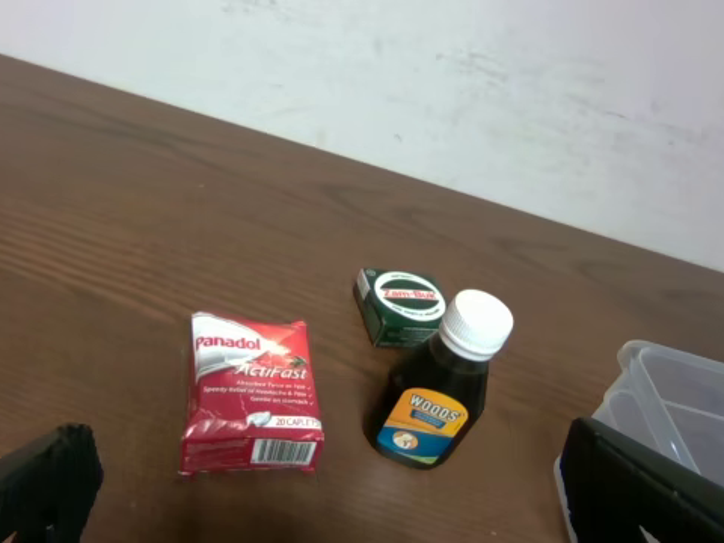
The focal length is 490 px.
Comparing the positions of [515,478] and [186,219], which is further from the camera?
[186,219]

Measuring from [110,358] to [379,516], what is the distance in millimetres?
177

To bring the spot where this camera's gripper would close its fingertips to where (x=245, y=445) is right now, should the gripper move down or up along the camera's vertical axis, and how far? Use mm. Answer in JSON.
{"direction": "down", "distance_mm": 52}

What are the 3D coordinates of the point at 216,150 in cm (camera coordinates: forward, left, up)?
(53.9, 16.4, 13.7)

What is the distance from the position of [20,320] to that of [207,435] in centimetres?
15.2

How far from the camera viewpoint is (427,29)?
1.762ft

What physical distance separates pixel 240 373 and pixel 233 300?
0.11m

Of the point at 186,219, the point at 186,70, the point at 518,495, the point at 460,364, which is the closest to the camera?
the point at 460,364

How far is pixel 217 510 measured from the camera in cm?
23.1

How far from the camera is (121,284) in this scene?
12.98 inches

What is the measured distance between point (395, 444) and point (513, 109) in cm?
44.0

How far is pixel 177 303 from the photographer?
33.2cm

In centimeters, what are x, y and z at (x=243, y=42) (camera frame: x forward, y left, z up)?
(56.0, 13.8, 26.7)

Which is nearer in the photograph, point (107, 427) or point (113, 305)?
point (107, 427)

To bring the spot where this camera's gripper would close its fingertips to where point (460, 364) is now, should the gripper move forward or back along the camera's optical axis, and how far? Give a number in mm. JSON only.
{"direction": "forward", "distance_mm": 143}

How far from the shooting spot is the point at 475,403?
9.88 inches

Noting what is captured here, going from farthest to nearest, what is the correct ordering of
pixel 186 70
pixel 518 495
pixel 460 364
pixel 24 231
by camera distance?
pixel 186 70, pixel 24 231, pixel 518 495, pixel 460 364

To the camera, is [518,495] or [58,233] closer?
[518,495]

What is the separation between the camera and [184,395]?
0.903 ft

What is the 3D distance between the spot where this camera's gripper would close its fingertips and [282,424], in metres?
0.15

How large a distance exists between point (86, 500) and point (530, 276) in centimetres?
47.9

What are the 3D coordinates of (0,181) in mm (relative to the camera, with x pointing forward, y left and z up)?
(380, 300, 75)

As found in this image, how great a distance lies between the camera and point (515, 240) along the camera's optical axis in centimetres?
56.9

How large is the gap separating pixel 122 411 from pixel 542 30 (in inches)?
20.96

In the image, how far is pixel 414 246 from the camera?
49.1 cm

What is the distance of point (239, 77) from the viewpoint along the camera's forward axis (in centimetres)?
58.2

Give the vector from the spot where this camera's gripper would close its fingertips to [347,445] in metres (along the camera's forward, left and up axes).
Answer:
(0.189, -0.001, -0.067)
